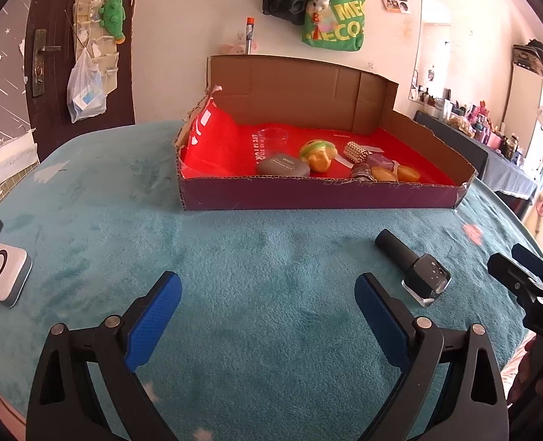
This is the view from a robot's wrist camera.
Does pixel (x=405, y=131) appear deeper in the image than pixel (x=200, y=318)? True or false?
True.
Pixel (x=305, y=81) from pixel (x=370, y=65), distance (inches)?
41.6 inches or so.
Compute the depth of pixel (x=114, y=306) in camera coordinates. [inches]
It's 4.4 inches away.
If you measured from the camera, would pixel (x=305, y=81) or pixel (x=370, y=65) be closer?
pixel (x=305, y=81)
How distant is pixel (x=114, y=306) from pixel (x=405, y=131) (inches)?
I get 18.6 inches.
